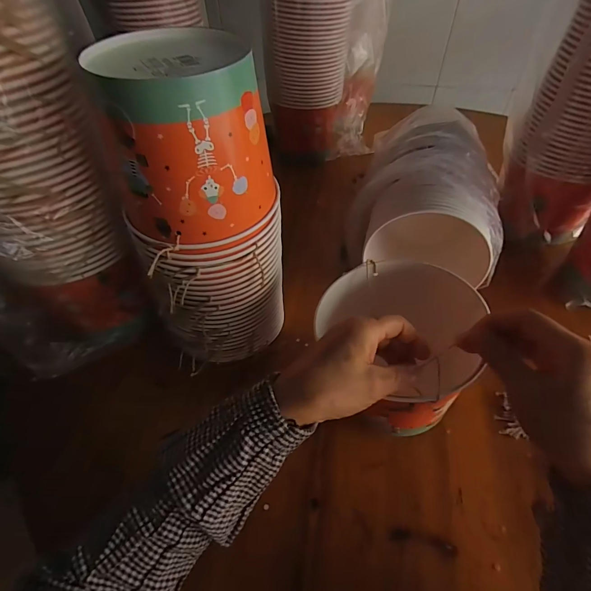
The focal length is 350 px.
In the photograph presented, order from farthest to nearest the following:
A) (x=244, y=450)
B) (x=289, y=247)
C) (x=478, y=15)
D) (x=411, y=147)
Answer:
1. (x=478, y=15)
2. (x=289, y=247)
3. (x=411, y=147)
4. (x=244, y=450)

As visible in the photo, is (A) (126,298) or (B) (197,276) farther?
(A) (126,298)

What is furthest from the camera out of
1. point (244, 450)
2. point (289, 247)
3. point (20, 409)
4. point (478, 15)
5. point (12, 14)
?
point (478, 15)

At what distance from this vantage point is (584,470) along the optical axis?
0.212m

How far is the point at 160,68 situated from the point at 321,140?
577mm

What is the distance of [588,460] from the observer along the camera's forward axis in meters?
0.212

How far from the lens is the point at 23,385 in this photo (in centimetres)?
42.0

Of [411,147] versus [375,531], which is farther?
[411,147]

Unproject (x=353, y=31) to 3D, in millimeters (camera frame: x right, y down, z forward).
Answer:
(114, -514, 682)

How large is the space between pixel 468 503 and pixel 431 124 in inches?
21.26

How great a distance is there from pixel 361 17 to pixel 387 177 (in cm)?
39.1

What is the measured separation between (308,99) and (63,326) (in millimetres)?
625

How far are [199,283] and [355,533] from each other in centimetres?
28.7

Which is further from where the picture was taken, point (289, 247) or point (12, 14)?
point (289, 247)

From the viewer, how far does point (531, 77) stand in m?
0.525

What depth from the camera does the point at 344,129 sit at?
2.698 feet

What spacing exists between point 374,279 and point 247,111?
0.209 m

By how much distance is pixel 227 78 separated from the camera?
0.278 metres

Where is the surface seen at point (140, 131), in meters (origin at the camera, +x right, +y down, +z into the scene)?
(-0.113, -0.120, 0.256)

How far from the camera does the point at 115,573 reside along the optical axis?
0.243 metres

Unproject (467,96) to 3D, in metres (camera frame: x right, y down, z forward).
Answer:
(0.562, -0.649, 1.146)

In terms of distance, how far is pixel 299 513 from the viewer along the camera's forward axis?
35.3cm

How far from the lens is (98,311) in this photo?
451 mm
